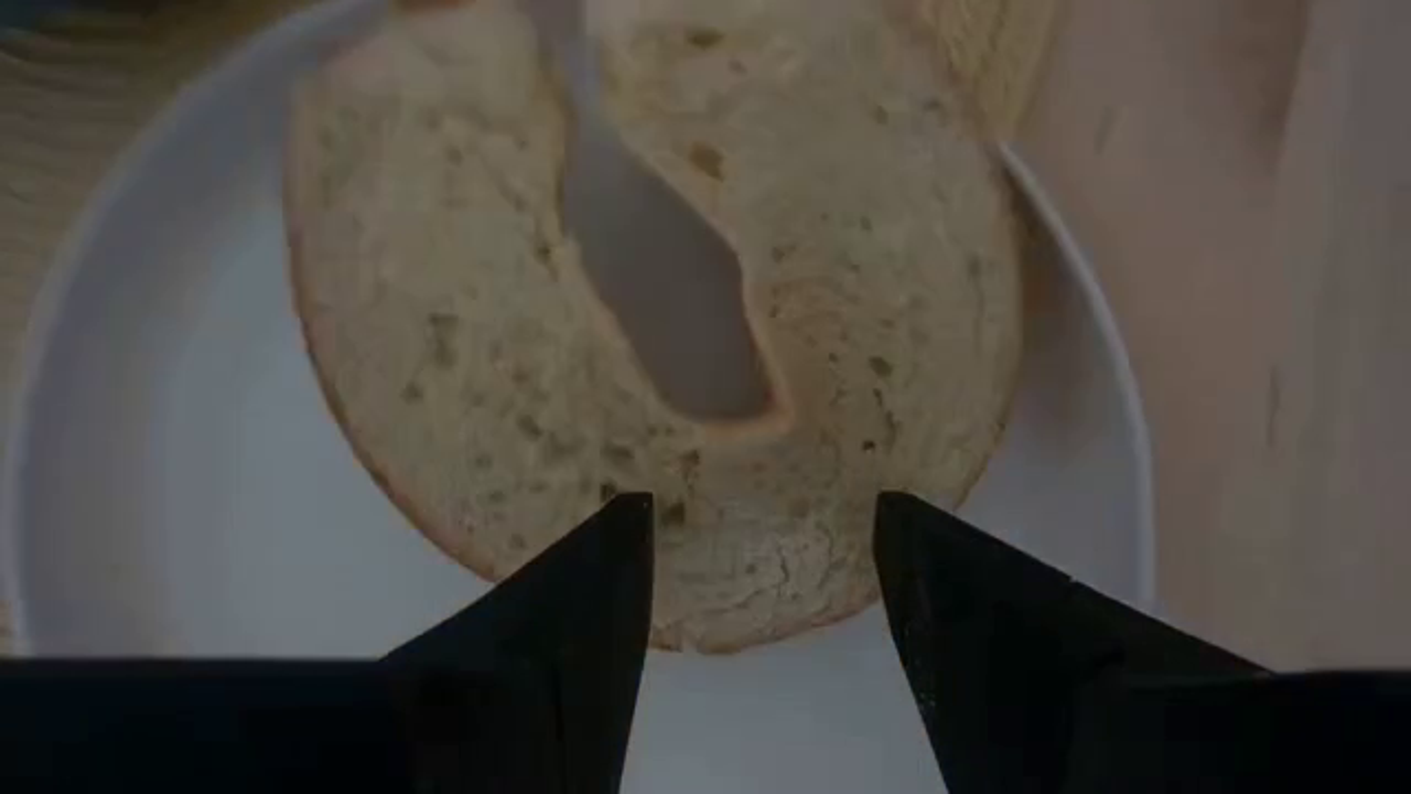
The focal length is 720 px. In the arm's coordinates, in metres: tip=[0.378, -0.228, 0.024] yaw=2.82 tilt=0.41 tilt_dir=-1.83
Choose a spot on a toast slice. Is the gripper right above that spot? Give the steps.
Toast slice: pixel (439, 331)
Going straight down, the gripper lands at: (775, 527)
Gap right in the image ≈ -0.051 m
Gap up in the image ≈ 0.029 m
Image right, in the arm's axes = (cos(yaw), sin(yaw)) = (cos(2.82), sin(2.82)) = (-0.949, 0.316)
Image up, in the arm's axes = (-sin(yaw), cos(yaw)) = (-0.316, -0.949)
Move = gap right × image right + gap up × image up = -0.051 × (-0.949, 0.316) + 0.029 × (-0.316, -0.949) = (0.039, -0.044) m
New position = tip + move = (0.378, -0.228) + (0.039, -0.044) = (0.417, -0.272) m
Length of the move = √(0.039² + (-0.044)²) = 0.059 m
Lined up (within 0.02 m)? 0.059 ≥ 0.02, so no
